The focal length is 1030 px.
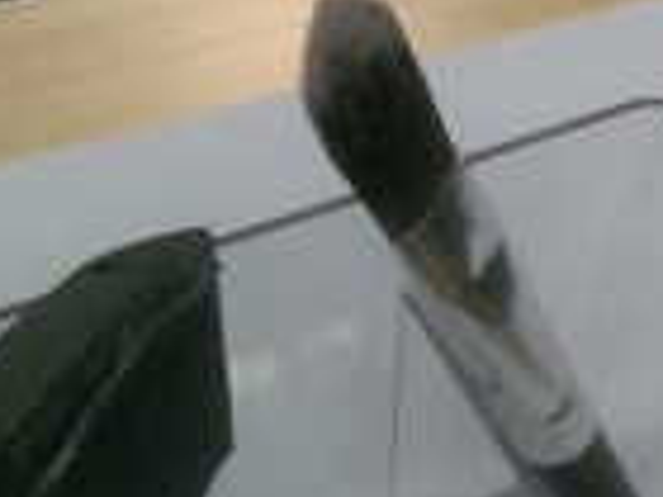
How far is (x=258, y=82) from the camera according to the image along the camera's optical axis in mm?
326

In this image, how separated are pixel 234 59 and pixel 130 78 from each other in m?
0.032

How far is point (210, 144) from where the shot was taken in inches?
10.93

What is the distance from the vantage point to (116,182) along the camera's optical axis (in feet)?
0.882

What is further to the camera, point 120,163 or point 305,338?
point 120,163

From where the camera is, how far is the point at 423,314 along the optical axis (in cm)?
13.9

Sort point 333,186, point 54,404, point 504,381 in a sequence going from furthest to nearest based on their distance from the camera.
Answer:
point 333,186 > point 504,381 > point 54,404

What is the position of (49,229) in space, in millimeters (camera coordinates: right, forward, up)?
(-65, 258, 5)

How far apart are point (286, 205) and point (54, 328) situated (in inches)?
6.90

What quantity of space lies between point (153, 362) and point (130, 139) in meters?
0.195

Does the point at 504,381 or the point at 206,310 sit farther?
the point at 504,381

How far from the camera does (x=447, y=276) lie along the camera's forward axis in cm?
11.7

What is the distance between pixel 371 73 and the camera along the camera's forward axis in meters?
0.108

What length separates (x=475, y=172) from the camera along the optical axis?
0.132m

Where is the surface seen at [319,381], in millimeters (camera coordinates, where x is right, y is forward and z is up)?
(-1, 149, -19)

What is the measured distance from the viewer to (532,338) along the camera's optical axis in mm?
124

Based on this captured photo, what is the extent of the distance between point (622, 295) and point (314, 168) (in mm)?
129

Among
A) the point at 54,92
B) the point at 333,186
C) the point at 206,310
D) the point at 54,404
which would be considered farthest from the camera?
the point at 54,92

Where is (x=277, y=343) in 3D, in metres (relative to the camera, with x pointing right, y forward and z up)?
(-0.006, 0.138, -0.012)

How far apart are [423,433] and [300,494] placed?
2.8 cm

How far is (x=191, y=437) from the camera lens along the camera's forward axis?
0.100 m
